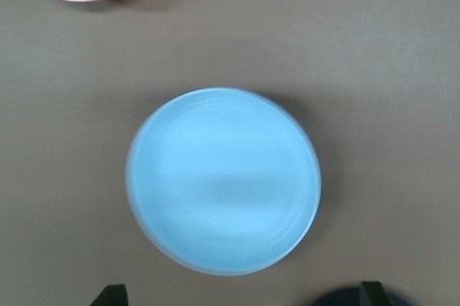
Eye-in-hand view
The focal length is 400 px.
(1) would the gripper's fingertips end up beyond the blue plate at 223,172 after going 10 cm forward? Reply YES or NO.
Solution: NO.
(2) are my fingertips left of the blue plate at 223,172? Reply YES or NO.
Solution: NO.
